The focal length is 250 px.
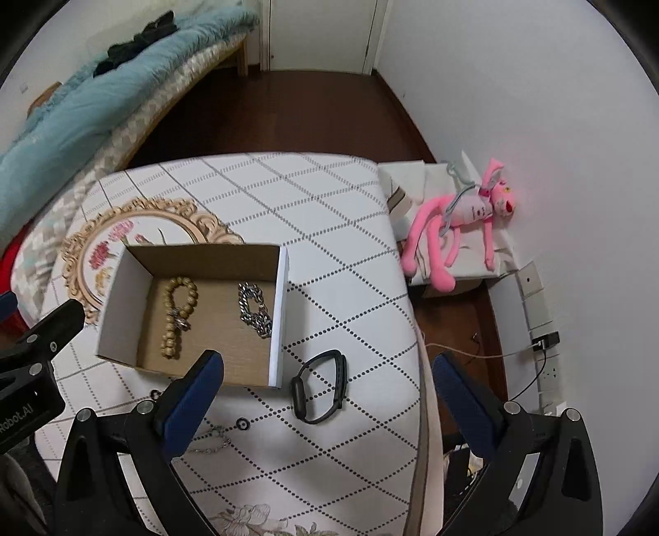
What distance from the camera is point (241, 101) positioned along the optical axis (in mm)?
1249

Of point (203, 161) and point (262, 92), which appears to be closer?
point (203, 161)

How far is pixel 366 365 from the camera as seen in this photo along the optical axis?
0.248m

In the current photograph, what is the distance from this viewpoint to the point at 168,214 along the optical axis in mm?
306

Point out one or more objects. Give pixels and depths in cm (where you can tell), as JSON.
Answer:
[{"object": "cardboard box", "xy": [277, 313], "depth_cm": 19.0}, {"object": "beaded bracelet", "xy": [178, 313]}, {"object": "bare tablecloth", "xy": [330, 230], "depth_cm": 31.6}, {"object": "silver chain bracelet", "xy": [254, 309]}, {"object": "black wristband", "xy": [319, 386], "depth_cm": 23.6}]

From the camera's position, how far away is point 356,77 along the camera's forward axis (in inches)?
63.04

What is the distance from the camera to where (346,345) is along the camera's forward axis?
25.6 centimetres

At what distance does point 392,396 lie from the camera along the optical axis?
23.5cm

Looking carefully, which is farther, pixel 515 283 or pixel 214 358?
pixel 515 283

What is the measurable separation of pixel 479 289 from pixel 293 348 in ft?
2.471

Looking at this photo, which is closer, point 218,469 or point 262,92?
point 218,469

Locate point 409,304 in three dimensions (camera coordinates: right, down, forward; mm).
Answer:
(96, 29, 290)

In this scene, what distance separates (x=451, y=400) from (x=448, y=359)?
1.6 cm

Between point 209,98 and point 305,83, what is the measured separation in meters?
0.688

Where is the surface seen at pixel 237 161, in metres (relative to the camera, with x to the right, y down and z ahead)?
(-0.145, -0.190, 0.360)

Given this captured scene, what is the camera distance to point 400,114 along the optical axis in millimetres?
1283

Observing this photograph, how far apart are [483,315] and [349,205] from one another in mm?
668

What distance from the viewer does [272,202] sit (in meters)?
0.328
